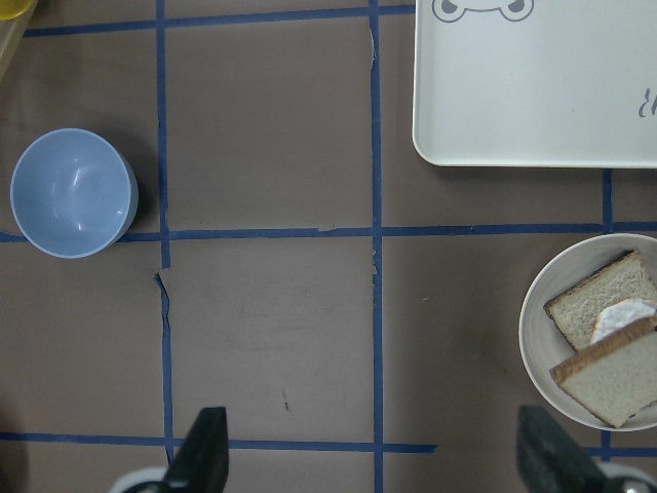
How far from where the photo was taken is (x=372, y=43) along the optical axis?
0.51 metres

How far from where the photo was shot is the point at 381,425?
0.53 meters

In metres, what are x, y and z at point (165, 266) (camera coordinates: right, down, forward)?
(-0.188, 0.021, 0.542)

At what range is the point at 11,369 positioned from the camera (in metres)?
0.56

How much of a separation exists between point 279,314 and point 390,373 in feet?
0.45

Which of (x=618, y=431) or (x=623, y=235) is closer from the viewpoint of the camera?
(x=623, y=235)

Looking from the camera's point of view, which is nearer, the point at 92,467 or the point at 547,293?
the point at 547,293

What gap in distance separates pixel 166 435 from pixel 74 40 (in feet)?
1.53

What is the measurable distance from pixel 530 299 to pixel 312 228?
0.24 m

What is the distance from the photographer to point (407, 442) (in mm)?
523

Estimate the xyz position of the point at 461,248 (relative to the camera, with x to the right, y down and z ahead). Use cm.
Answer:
(14.0, 0.0, 51.2)

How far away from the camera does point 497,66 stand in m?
0.50

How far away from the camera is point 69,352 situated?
55.6 centimetres

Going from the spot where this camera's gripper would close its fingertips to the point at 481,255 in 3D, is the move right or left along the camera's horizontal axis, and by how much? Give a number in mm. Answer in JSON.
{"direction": "right", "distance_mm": 149}

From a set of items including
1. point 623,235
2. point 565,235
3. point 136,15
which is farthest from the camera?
point 136,15

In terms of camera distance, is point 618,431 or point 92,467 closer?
point 618,431

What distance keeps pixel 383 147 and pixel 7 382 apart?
0.52 meters

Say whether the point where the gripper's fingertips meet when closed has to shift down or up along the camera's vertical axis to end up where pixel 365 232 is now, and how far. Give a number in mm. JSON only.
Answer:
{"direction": "up", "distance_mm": 75}

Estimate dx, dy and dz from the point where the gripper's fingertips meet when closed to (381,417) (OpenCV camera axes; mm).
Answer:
(43, 129, 365)

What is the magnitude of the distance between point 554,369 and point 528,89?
0.969ft

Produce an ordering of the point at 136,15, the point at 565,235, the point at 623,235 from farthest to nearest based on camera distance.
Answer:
the point at 136,15
the point at 565,235
the point at 623,235

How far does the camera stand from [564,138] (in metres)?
0.50

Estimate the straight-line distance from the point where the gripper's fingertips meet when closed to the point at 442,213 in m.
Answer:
0.38

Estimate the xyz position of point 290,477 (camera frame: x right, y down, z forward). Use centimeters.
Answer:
(-4.7, 25.8, 53.6)

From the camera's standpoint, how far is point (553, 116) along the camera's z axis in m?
0.50

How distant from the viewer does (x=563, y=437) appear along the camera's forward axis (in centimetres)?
12.3

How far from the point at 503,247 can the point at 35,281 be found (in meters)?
0.54
